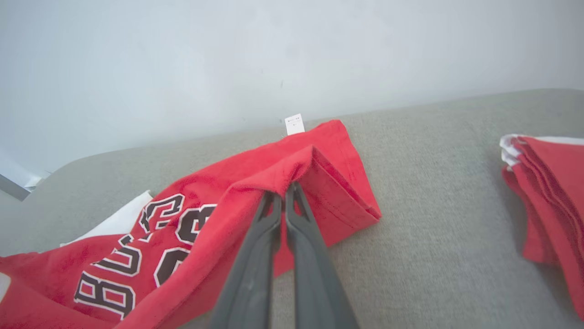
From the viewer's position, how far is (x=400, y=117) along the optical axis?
316 mm

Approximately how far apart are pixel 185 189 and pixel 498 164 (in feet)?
1.13

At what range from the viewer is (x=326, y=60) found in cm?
43.4

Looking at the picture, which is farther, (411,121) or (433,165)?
(411,121)

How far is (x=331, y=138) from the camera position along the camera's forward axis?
0.975ft

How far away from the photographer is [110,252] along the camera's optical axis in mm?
228

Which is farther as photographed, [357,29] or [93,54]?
[93,54]

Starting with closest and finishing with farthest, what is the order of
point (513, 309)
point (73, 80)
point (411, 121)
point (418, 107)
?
point (513, 309), point (411, 121), point (418, 107), point (73, 80)

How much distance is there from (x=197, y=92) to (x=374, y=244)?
50.4 cm

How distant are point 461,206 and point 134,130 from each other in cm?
75.6

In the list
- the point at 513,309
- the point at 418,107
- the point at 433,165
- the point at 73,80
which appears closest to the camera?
the point at 513,309

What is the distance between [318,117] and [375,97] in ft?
0.43

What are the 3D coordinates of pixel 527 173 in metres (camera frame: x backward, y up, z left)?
(-0.172, 0.005, -0.193)

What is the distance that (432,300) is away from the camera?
16.1 cm

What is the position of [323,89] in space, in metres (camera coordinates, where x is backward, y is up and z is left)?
(-0.477, 0.196, -0.068)

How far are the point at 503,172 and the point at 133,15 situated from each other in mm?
624

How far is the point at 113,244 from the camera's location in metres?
0.23

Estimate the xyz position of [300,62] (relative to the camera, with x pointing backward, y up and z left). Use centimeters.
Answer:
(-44.1, 23.6, -1.7)

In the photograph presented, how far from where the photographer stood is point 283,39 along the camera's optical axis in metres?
0.41

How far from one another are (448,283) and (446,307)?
0.059 feet

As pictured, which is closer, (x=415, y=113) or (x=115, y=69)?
(x=415, y=113)

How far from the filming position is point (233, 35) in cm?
41.8

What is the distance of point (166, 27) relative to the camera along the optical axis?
0.42 m
